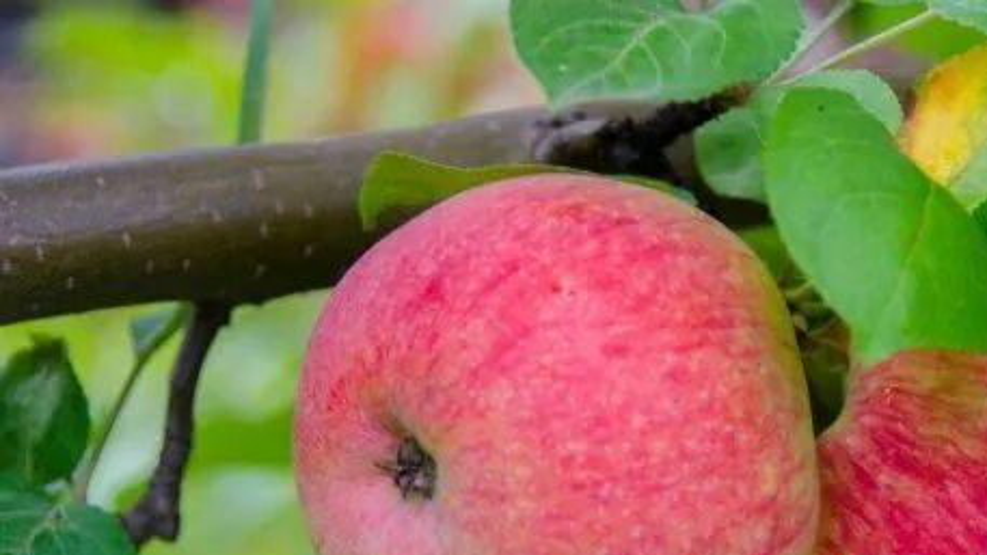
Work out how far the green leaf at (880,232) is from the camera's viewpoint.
393 mm.
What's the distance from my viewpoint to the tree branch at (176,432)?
492 mm.
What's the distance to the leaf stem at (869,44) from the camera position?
448 mm.
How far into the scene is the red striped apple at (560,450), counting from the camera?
410 mm.
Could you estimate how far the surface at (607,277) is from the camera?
418 mm.
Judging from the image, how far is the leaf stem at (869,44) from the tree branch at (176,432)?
124 mm.
